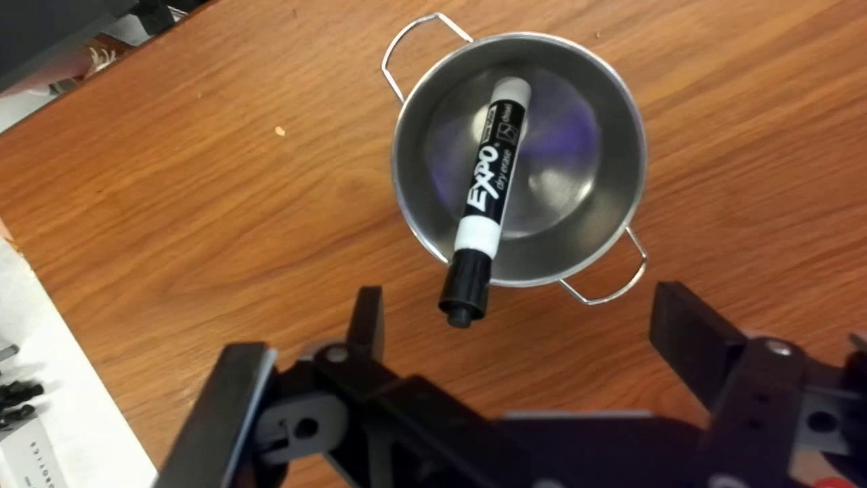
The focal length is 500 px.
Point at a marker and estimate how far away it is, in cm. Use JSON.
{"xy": [462, 299], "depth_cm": 17.0}
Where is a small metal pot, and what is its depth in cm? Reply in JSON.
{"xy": [582, 156], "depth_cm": 24.1}
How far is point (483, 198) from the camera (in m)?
0.191
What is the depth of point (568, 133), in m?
0.240
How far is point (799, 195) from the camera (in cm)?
24.8
